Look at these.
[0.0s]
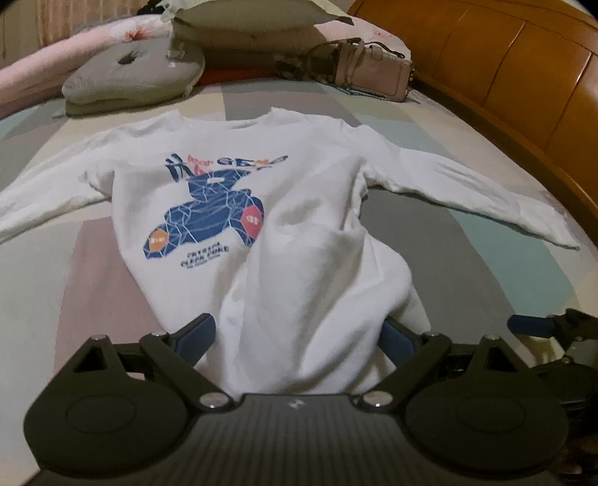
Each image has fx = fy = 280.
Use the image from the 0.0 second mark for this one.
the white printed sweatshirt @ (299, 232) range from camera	15.6 cm
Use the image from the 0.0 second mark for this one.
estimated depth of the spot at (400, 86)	62.4 cm
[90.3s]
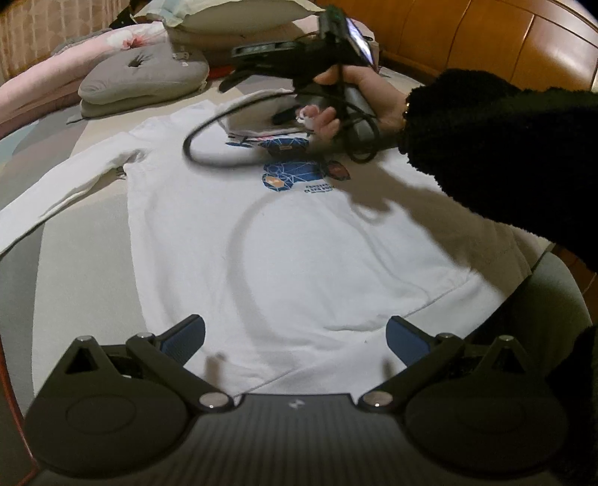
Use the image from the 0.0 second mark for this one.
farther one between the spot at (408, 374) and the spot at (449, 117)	the spot at (449, 117)
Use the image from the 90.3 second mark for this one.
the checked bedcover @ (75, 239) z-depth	21.5 cm
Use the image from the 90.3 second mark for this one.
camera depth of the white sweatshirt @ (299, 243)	23.5 cm
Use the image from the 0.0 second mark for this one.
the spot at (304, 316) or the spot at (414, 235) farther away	the spot at (414, 235)
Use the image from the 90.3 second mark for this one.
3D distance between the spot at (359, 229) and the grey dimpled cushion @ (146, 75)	53.5 cm
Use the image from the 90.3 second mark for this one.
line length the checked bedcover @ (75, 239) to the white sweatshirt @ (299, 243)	22.6 cm
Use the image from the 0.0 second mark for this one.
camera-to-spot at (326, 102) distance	51.5 cm
